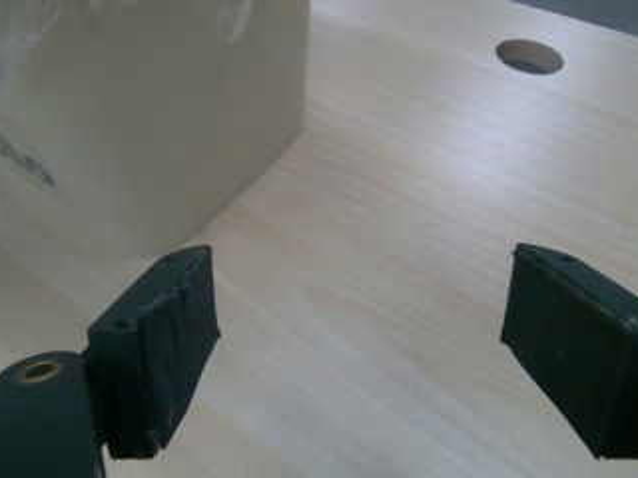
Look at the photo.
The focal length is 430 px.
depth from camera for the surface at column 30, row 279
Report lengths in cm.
19.8 cm
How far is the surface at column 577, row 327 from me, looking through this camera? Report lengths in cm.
7.5 cm
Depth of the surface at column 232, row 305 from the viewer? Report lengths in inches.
7.6 in
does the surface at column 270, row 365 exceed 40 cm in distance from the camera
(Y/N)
N
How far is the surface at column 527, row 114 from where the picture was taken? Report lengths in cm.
27.7 cm
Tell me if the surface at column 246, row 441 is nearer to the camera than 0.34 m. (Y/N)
Y
